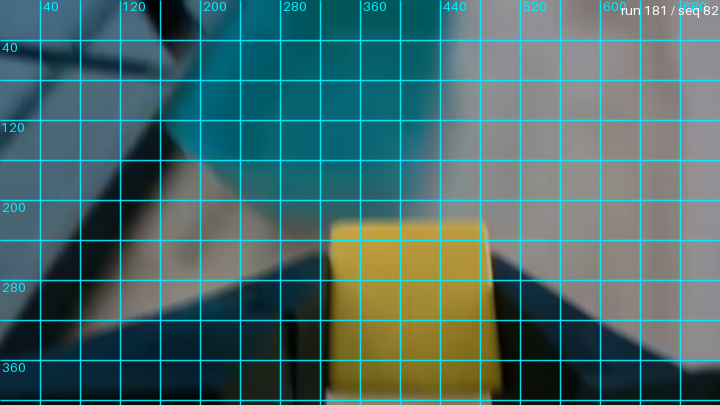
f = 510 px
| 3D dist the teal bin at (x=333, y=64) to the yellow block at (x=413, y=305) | 220 mm |
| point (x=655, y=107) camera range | 238 mm |
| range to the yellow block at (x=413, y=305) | 89 mm |
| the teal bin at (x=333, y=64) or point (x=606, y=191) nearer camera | Point (x=606, y=191) |
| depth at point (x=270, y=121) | 261 mm |
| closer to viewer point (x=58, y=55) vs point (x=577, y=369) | Point (x=577, y=369) |
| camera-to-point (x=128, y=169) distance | 253 mm |
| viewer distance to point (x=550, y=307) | 80 mm |
